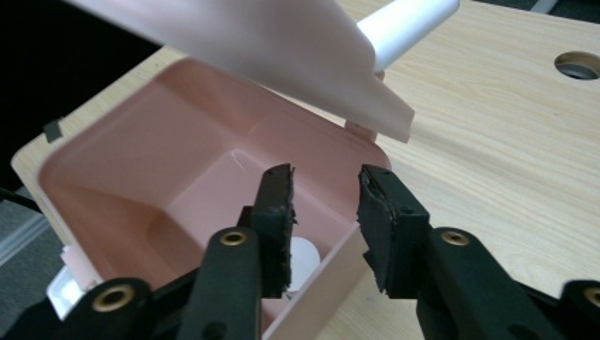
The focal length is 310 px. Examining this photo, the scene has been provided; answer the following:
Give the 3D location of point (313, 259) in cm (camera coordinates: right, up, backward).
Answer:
(1.0, -6.4, -21.8)

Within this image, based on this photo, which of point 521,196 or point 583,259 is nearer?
point 583,259

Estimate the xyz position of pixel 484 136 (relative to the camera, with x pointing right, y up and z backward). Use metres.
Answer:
(0.191, 0.034, -0.316)

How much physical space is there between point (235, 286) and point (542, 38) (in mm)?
488

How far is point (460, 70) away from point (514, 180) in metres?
0.160

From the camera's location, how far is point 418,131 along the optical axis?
1.097 ft

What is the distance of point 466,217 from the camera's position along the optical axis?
0.273m

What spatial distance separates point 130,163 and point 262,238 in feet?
0.818

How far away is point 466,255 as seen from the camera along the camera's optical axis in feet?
0.209

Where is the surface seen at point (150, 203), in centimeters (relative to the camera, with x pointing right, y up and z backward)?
(-15.3, -3.5, -31.5)

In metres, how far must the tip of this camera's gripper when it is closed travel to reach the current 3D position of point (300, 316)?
0.085

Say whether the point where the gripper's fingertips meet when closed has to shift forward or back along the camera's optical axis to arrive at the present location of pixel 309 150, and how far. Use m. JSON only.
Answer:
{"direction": "forward", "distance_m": 0.146}

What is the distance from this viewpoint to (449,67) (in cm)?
38.0

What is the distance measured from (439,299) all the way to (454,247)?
0.012m

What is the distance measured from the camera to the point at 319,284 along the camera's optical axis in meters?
0.155

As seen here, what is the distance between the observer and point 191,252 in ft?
0.982

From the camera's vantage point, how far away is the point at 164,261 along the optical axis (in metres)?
0.298

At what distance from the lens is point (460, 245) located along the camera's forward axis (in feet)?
0.220

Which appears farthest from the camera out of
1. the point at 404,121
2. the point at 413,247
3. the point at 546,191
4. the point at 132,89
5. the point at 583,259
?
the point at 132,89

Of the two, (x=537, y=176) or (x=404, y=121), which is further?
(x=537, y=176)

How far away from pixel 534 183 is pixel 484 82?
0.451ft

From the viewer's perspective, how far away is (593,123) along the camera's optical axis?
11.90 inches

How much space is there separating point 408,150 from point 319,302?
0.662 ft

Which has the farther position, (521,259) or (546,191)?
(546,191)

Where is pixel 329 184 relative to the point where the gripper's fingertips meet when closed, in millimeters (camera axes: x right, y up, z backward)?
(18, -7, -172)

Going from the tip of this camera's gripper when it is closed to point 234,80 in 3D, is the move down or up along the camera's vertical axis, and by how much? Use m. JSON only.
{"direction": "up", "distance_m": 0.084}

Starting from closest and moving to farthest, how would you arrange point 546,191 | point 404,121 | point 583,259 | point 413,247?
point 413,247 → point 404,121 → point 583,259 → point 546,191
